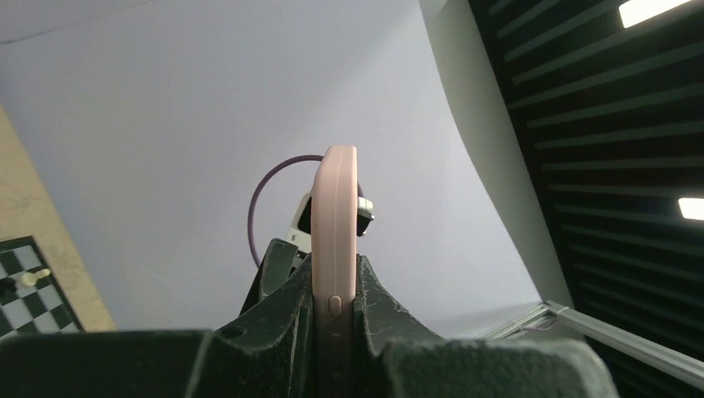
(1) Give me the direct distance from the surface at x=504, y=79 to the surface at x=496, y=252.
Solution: Taking depth into account, the surface at x=504, y=79 and the surface at x=496, y=252 are 192 centimetres apart.
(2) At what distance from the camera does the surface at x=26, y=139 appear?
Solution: The camera depth at the surface at x=26, y=139 is 71 centimetres.
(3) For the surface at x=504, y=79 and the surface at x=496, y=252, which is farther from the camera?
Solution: Comparing the surface at x=496, y=252 and the surface at x=504, y=79, the more distant object is the surface at x=504, y=79.
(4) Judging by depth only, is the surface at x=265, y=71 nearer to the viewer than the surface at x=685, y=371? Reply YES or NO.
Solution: NO
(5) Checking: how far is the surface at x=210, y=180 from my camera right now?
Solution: The estimated depth of the surface at x=210, y=180 from the camera is 79 centimetres.
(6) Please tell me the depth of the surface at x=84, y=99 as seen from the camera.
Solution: Along the camera's viewing axis, the surface at x=84, y=99 is 74 centimetres out.
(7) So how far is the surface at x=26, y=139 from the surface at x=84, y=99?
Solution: Taking depth into account, the surface at x=26, y=139 and the surface at x=84, y=99 are 13 centimetres apart.
